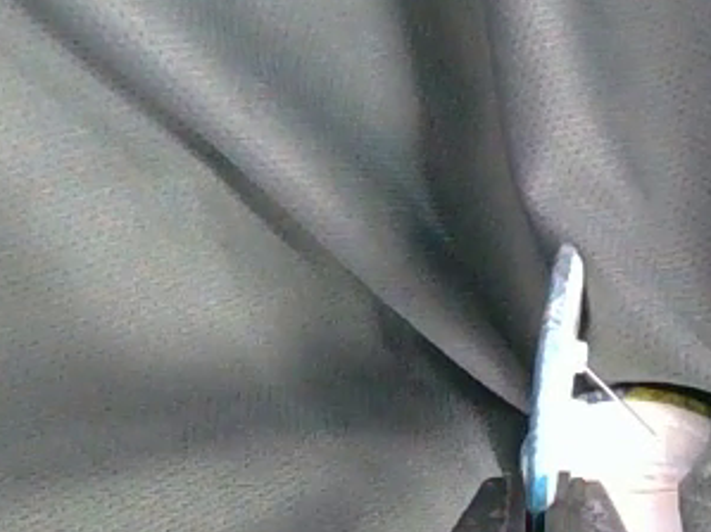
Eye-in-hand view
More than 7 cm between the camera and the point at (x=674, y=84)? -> Yes.
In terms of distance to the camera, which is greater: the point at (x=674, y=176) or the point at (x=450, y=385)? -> The point at (x=450, y=385).
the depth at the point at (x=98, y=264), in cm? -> About 16.1 cm.
